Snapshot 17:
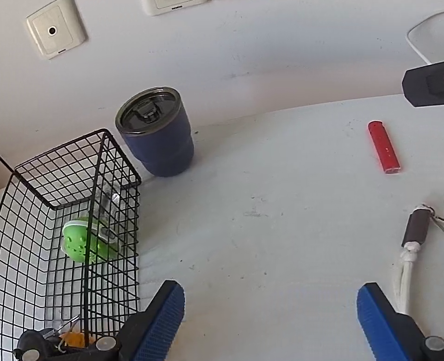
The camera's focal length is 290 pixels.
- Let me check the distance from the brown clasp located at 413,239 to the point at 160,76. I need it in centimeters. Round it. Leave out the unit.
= 41
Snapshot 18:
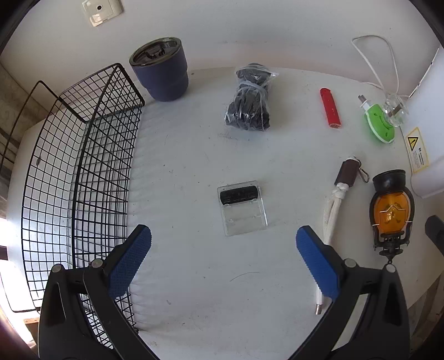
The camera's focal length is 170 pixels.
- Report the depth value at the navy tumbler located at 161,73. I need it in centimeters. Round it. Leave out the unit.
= 17
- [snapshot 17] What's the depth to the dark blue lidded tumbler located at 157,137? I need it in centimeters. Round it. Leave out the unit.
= 27
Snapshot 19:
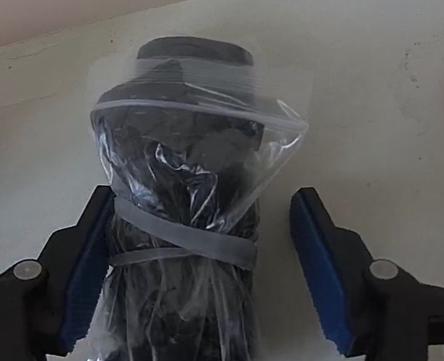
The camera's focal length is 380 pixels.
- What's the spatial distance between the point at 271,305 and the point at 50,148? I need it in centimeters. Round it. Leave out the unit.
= 10
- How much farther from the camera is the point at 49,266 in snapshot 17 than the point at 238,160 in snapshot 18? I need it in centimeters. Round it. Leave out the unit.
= 10
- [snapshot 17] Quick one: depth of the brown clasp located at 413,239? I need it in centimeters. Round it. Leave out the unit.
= 21
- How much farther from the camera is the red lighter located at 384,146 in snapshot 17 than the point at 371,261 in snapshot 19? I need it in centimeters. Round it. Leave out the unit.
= 20
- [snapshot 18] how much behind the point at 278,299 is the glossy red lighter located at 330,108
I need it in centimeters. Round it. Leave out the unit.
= 5
